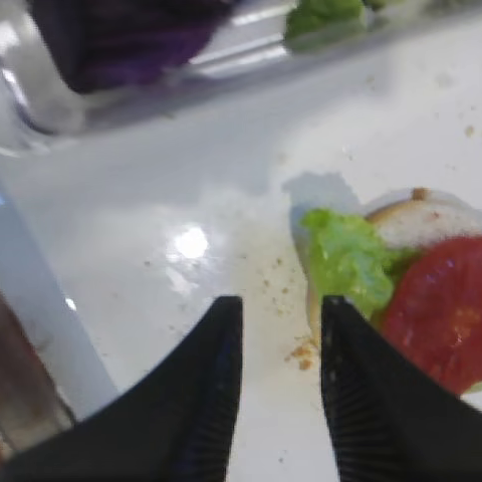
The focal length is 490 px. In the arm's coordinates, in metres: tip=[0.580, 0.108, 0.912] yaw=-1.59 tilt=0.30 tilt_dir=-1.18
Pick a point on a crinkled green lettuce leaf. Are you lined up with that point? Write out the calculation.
Crinkled green lettuce leaf: pixel (352, 265)
Where the gripper would land: (229, 245)
Offset right in the image ≈ 0.037 m
Offset up in the image ≈ -0.001 m
Image right, in the arm's axes = (cos(yaw), sin(yaw)) = (cos(-1.59), sin(-1.59)) = (-0.019, -1.000)
Image up, in the arm's axes = (-sin(yaw), cos(yaw)) = (1.000, -0.019)
Move = offset right * image right + offset up * image up = 0.037 * (-0.019, -1.000) + (-0.001) * (1.000, -0.019) = (-0.002, -0.037) m
New position = tip + move = (0.580, 0.108) + (-0.002, -0.037) = (0.578, 0.071) m
Length of the move = sqrt((-0.002)^2 + (-0.037)^2) = 0.037 m
Lined up (within 0.02 m)? 0.037 >= 0.02, so no
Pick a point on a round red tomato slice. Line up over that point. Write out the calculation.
Round red tomato slice: pixel (460, 313)
Where the gripper would land: (229, 245)
Offset right in the image ≈ 0.084 m
Offset up in the image ≈ -0.026 m
Image right, in the arm's axes = (cos(yaw), sin(yaw)) = (cos(-1.59), sin(-1.59)) = (-0.019, -1.000)
Image up, in the arm's axes = (-sin(yaw), cos(yaw)) = (1.000, -0.019)
Move = offset right * image right + offset up * image up = 0.084 * (-0.019, -1.000) + (-0.026) * (1.000, -0.019) = (-0.028, -0.084) m
New position = tip + move = (0.580, 0.108) + (-0.028, -0.084) = (0.552, 0.024) m
Length of the move = sqrt((-0.028)^2 + (-0.084)^2) = 0.089 m
Already lined up (within 0.02 m)? 0.089 >= 0.02, so no
